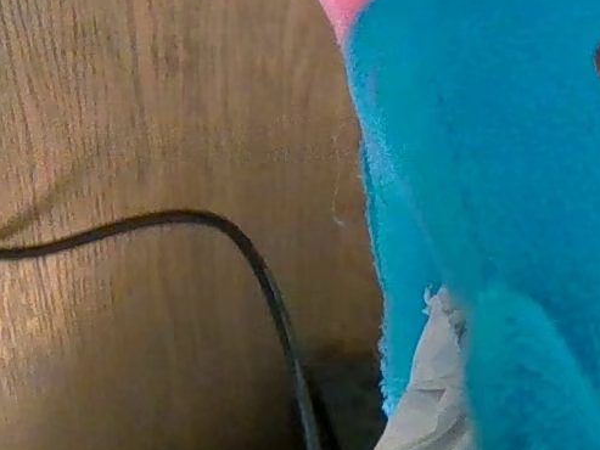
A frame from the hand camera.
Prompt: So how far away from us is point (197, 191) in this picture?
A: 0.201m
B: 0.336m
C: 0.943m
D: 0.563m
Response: D

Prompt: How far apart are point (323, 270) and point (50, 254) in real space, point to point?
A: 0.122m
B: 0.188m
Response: B

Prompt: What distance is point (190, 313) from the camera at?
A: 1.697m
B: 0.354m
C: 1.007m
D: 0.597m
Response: D

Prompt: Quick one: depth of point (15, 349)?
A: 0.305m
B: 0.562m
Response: B

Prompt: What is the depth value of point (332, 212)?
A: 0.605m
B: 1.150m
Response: A

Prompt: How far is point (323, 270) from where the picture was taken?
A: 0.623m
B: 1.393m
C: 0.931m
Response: A

